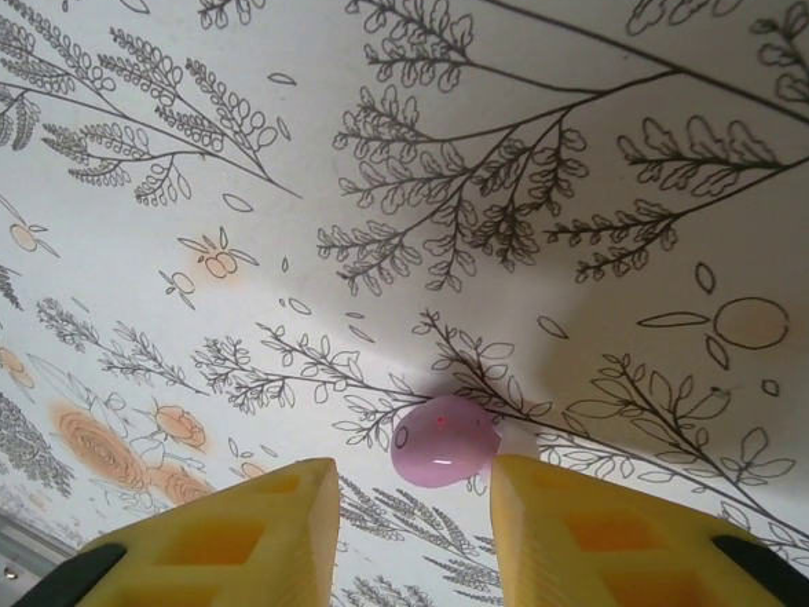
Checking alignment with the orange rose located at [94, 442]: does the arm go left or right?
=> Left
how much to nudge the hand left or right for the pinkish-purple earbud located at [446, 441]
(in cm)
=> 0.6 cm right
How far does the camera sit from the orange rose located at [94, 442], in cm?
=> 18.8 cm
How far should the fingers shift up or down, in the wrist frame, to be in line with the pinkish-purple earbud located at [446, 441], in cm?
=> 0.3 cm up
Forward distance along the gripper's pointing direction, fingertips to the pinkish-purple earbud located at [446, 441], in cm?
=> 0.6 cm
